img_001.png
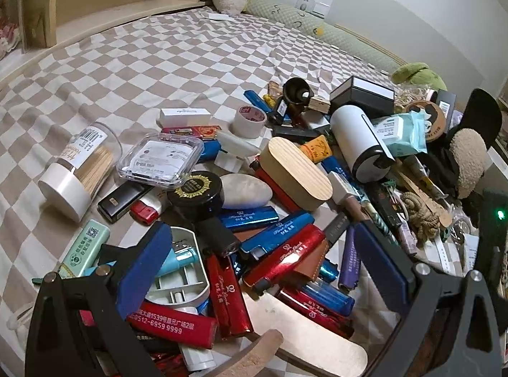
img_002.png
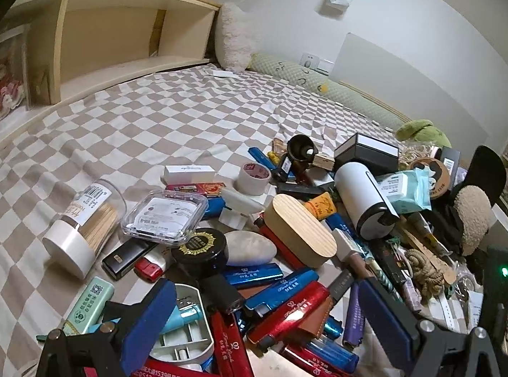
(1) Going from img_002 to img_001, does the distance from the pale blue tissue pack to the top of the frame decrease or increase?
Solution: Decrease.
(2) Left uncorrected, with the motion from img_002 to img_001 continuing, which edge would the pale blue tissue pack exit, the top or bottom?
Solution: Top.
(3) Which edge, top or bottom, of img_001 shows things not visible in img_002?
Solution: Bottom.
